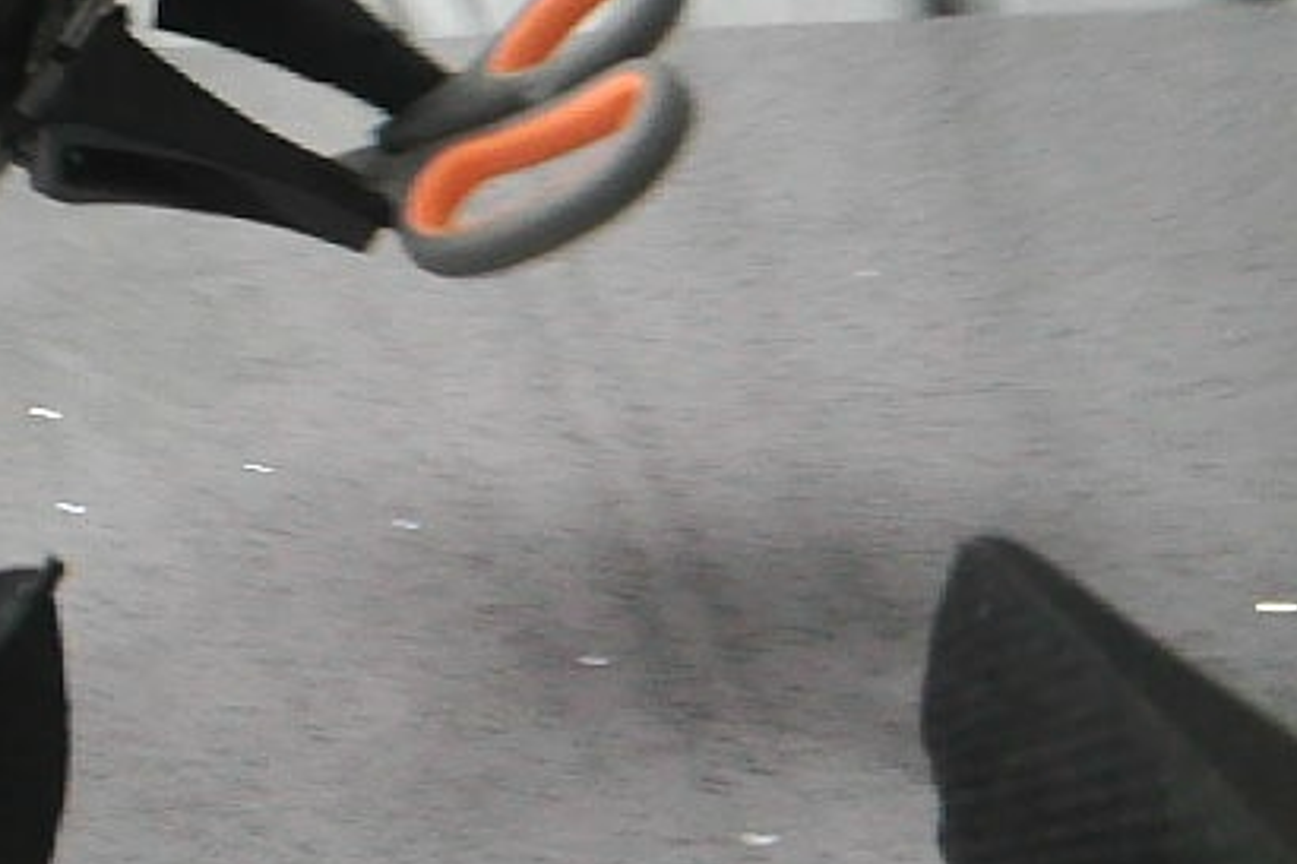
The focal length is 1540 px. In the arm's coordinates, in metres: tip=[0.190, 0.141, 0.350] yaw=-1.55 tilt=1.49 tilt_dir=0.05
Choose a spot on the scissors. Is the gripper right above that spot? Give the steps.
Scissors: at (567, 83)
Going straight down, the gripper lands: below the image
Offset right in the image ≈ 0.004 m
Offset up in the image ≈ 0.202 m
Image right, in the arm's axes = (cos(yaw), sin(yaw)) = (cos(-1.55), sin(-1.55)) = (0.021, -1.000)
Image up, in the arm's axes = (-sin(yaw), cos(yaw)) = (1.000, 0.021)
Move = offset right × image right + offset up × image up = 0.004 × (0.021, -1.000) + 0.202 × (1.000, 0.021) = (0.202, 0.000) m
New position = tip + move = (0.190, 0.141) + (0.202, 0.000) = (0.392, 0.141) m
Distance to move = √(0.202² + 0.000²) = 0.202 m
Lined up (within 0.02 m)? 0.202 ≥ 0.02, so no
